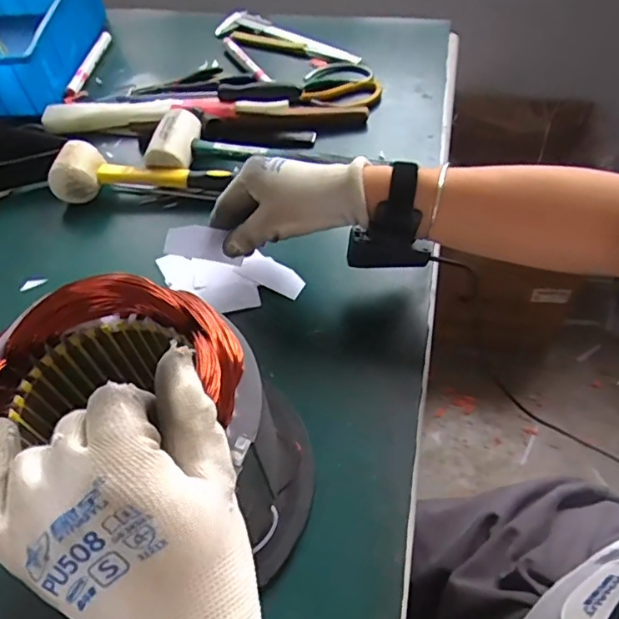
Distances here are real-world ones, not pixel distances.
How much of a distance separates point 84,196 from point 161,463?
47.2 cm

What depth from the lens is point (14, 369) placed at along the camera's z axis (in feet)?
0.96

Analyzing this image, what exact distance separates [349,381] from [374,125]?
1.202 feet

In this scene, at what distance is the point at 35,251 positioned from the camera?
57.6cm

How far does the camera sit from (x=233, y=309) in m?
0.51

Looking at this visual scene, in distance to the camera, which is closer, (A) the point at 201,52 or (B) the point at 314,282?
(B) the point at 314,282

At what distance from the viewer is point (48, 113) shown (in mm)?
680

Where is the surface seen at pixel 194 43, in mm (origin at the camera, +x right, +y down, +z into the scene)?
(-177, -408, 864)

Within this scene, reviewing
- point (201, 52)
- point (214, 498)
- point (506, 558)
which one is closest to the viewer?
point (214, 498)

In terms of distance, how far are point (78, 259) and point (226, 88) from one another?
277mm

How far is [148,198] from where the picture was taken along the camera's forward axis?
2.023 feet

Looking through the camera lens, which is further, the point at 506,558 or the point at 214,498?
the point at 506,558

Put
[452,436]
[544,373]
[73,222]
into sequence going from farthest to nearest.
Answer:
1. [544,373]
2. [452,436]
3. [73,222]

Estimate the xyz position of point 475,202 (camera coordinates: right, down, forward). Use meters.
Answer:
(0.124, -0.080, 0.412)

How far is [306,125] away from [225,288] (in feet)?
0.91

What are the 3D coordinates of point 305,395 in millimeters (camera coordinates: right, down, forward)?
(-3, 71, 444)

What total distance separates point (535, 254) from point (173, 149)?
0.39 meters

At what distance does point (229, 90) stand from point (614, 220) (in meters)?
0.47

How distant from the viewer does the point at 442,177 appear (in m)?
0.42

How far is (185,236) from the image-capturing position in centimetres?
47.0

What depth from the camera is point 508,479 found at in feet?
3.88

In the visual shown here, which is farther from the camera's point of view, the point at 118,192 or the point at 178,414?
the point at 118,192

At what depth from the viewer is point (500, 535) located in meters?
0.51
